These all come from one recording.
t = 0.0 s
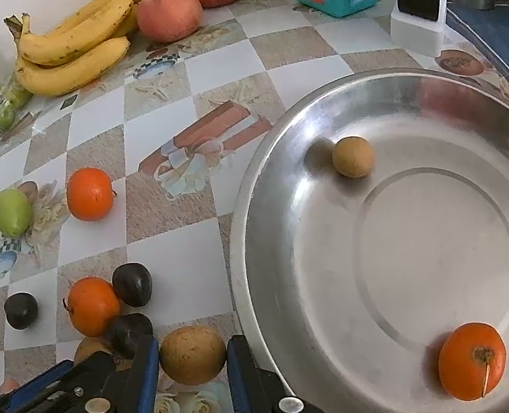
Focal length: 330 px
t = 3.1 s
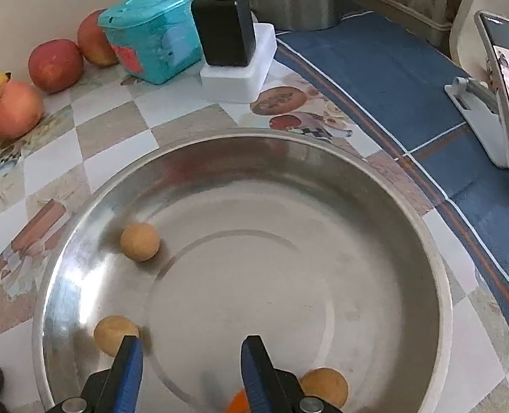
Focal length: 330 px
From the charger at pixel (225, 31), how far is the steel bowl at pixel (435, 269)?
8.8 inches
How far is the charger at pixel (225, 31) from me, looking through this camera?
9.3 inches
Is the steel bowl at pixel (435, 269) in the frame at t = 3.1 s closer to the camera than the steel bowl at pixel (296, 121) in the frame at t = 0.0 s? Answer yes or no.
yes
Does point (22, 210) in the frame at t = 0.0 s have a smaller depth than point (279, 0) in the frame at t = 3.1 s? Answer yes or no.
yes
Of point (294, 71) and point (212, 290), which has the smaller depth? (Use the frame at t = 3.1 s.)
point (212, 290)
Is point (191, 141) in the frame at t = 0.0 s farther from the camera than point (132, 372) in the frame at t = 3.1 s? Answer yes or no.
yes
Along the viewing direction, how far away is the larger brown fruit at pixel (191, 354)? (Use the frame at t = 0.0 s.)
4.3 inches
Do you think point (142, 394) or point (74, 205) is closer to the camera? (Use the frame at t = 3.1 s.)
point (142, 394)
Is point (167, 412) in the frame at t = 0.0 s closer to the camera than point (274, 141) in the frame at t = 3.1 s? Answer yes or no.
yes
